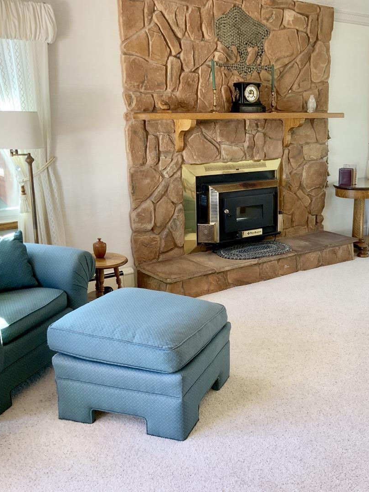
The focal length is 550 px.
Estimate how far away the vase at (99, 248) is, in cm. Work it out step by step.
Edge pixels: (99, 237), (99, 258)
Physical size ≈ 14.6 cm
Size in pixels = 258 - 237 = 21 px
Depth = focal length × physical size / size in pixels = 550 × 14.6 / 21 = 382.4 cm
